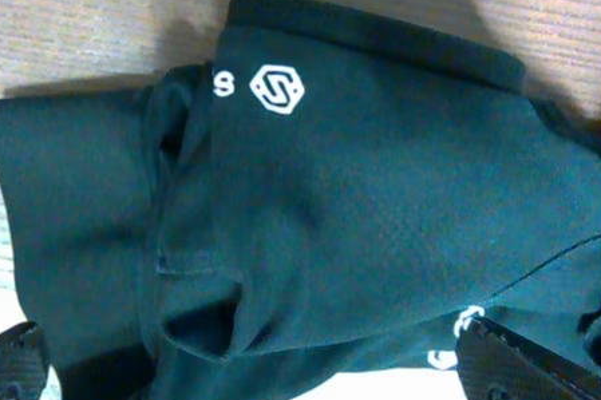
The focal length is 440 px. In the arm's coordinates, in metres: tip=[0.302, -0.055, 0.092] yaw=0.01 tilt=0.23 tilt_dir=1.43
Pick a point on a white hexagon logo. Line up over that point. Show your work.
White hexagon logo: pixel (275, 83)
Spot straight below the gripper: (245, 258)
Error right in the picture ≈ 0.010 m
Error up in the picture ≈ 0.057 m
Picture right, in the arm's axes = (cos(yaw), sin(yaw)) = (cos(0.01), sin(0.01)) = (1.000, 0.010)
Picture up, in the arm's axes = (-sin(yaw), cos(yaw)) = (-0.010, 1.000)
Move = error right · picture right + error up · picture up = 0.010 · (1.000, 0.010) + 0.057 · (-0.010, 1.000) = (0.009, 0.057) m
New position = tip + move = (0.302, -0.055) + (0.009, 0.057) = (0.311, 0.002) m
Distance to move = √(0.009² + 0.057²) = 0.058 m
Lined up before moving (within 0.02 m)? 0.058 ≥ 0.02, so no
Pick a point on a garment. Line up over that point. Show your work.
Garment: pixel (281, 209)
Spot straight below the gripper: (245, 258)
Error right in the picture ≈ 0.012 m
Error up in the picture ≈ 0.017 m
Picture right, in the arm's axes = (cos(yaw), sin(yaw)) = (cos(0.01), sin(0.01)) = (1.000, 0.010)
Picture up, in the arm's axes = (-sin(yaw), cos(yaw)) = (-0.010, 1.000)
Move = error right · picture right + error up · picture up = 0.012 · (1.000, 0.010) + 0.017 · (-0.010, 1.000) = (0.012, 0.017) m
New position = tip + move = (0.302, -0.055) + (0.012, 0.017) = (0.314, -0.038) m
Distance to move = √(0.012² + 0.017²) = 0.021 m
Lined up before moving (within 0.02 m)? 0.021 ≥ 0.02, so no
